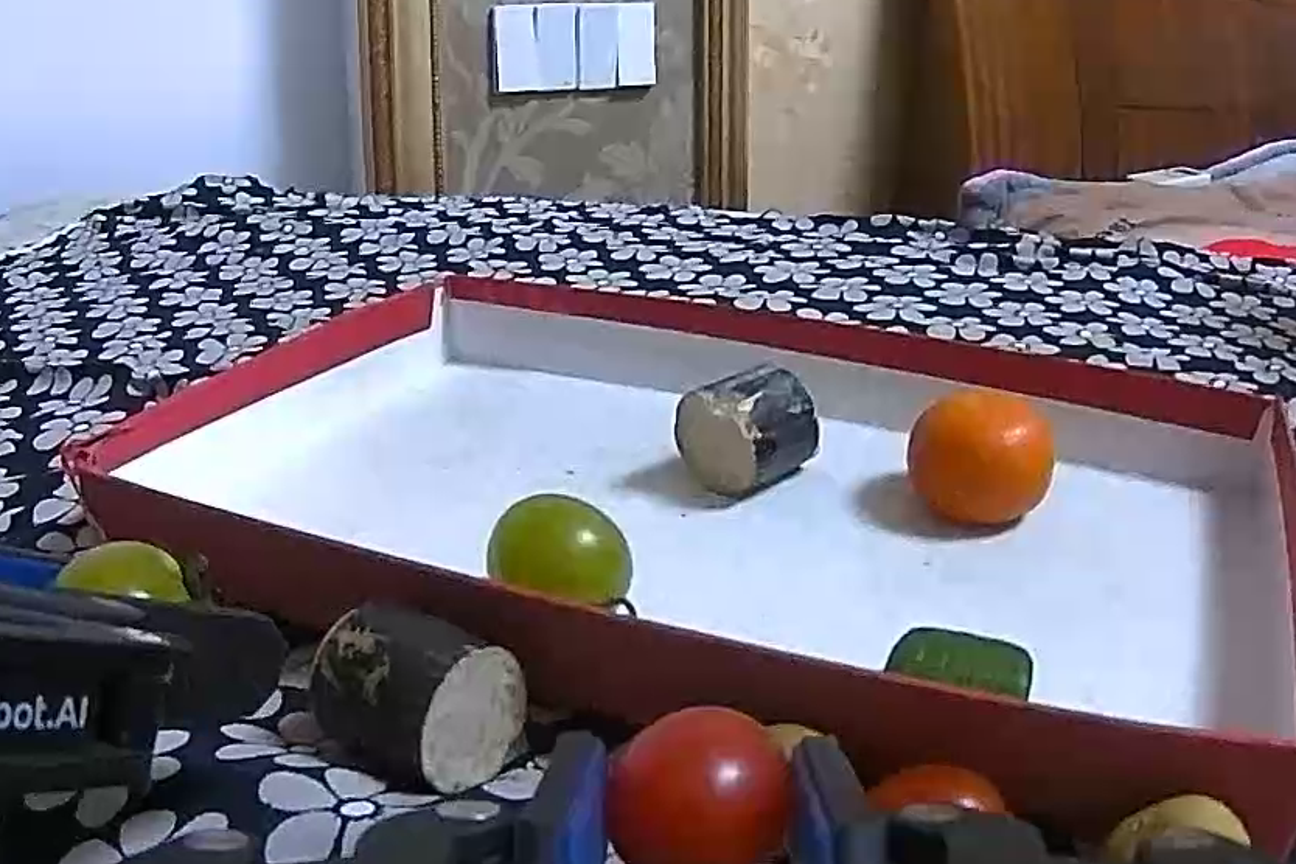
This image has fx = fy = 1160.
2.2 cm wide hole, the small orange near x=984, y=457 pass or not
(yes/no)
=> No.
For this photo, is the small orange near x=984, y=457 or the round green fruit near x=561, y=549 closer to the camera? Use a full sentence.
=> Depth-wise, of the small orange near x=984, y=457 and the round green fruit near x=561, y=549, the nearer is the round green fruit.
